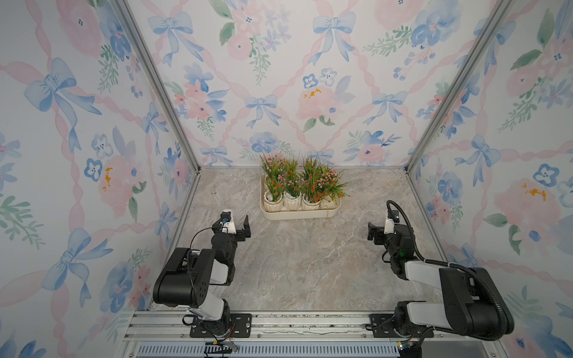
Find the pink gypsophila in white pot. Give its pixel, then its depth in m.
(272, 166), 1.001 m
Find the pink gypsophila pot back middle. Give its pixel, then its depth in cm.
(293, 193), 101.7 cm
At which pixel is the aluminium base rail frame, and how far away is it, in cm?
(348, 333), 74.9 cm
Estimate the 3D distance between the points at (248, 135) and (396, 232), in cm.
79.3
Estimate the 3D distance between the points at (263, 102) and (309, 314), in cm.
87.4
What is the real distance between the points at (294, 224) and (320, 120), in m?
0.505
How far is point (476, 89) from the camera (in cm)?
83.5
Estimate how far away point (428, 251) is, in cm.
93.4
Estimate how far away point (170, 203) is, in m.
0.992
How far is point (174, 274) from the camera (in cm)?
48.1
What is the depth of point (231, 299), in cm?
81.3
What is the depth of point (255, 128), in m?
1.077
